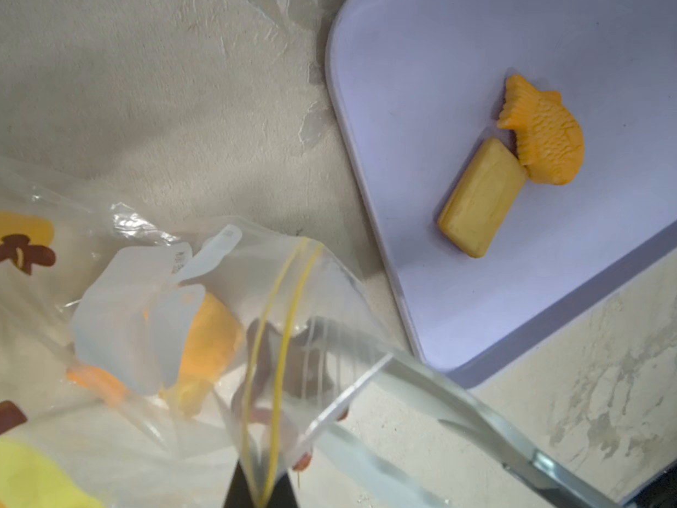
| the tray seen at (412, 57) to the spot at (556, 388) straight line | 24.3 centimeters |
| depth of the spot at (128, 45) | 14.1 centimeters |
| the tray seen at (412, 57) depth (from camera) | 20.1 centimeters |
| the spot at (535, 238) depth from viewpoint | 26.1 centimeters |
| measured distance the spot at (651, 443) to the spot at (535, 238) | 23.9 centimeters |
